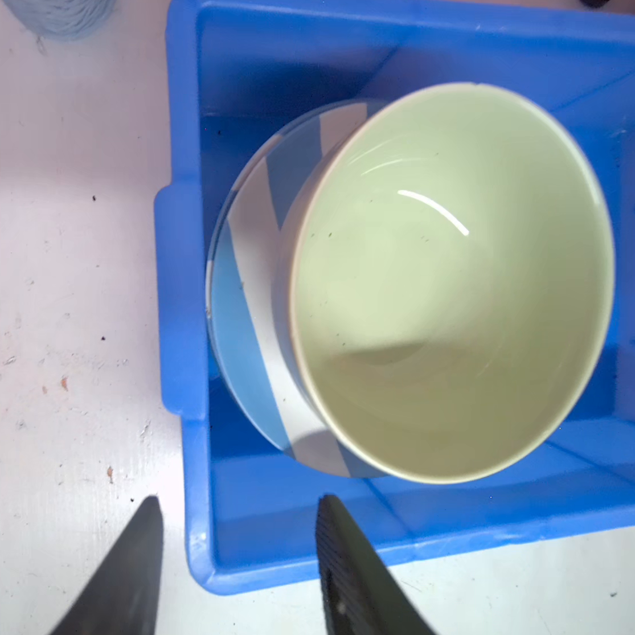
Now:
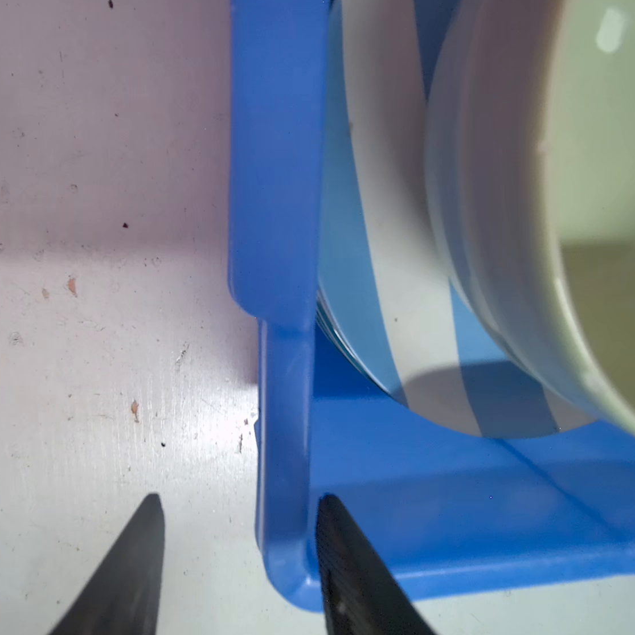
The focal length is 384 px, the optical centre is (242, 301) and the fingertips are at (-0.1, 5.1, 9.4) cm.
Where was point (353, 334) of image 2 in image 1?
[254, 412]
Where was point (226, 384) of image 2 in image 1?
[179, 449]
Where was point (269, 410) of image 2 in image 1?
[183, 469]
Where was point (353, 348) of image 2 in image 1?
[255, 421]
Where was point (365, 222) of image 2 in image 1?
[258, 339]
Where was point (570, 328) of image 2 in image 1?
[321, 410]
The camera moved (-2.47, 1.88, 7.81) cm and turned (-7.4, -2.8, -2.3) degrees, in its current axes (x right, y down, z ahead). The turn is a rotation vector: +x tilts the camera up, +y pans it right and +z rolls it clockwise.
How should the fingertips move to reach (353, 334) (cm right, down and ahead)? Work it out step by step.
In image 1: (254, 412)
Lens distortion: small
With the camera's turn undone = (254, 412) rotated by (7.4, 2.8, 2.3) degrees = (269, 361)
Shift in x = 269 − 353 = -84 px
Pixels from centre = 269 − 242 = 27 px
Depth = (focal length × move right − pixels from centre × move ahead) ÷ shift = (384 × (-2.47) − 27 × 7.81) ÷ (-84) = (-948.48 − 210.87) ÷ (-84) = -1159.35 ÷ (-84) = 13.8 cm
Right of the camera = (x − centre x) × depth ÷ focal length = (353 − 242) × 13.8 ÷ 384 = 4.0 cm
Down from the camera = (y − centre y) × depth ÷ focal length = (334 − 301) × 13.8 ÷ 384 = 1.2 cm
From the fingertips = (right, down, depth) − fingertips = (4.0, 1.2, 13.8) − (-0.1, 5.1, 9.4) = (4.1, -3.9, 4.4) cm
Is that point where the fingertips would close? no
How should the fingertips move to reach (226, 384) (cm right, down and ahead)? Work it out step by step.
In image 1: (179, 449)
Lens distortion: small
With the camera's turn undone = (179, 449) rotated by (7.4, 2.8, 2.3) degrees = (196, 392)
Shift in x = 196 − 226 = -30 px
Pixels from centre = 196 − 242 = -46 px
Depth = (focal length × move right − pixels from centre × move ahead) ÷ shift = (384 × (-2.47) − (-46) × 7.81) ÷ (-30) = (-948.48 − (-359.26)) ÷ (-30) = -589.22 ÷ (-30) = 19.6 cm
Right of the camera ≈ -0.8 cm
Down from the camera ≈ 4.0 cm
From the fingertips = (right, down, depth) − fingertips = (-0.8, 4.0, 19.6) − (-0.1, 5.1, 9.4) = (-0.7, -1.1, 10.2) cm
Is that point where the fingertips would close? no
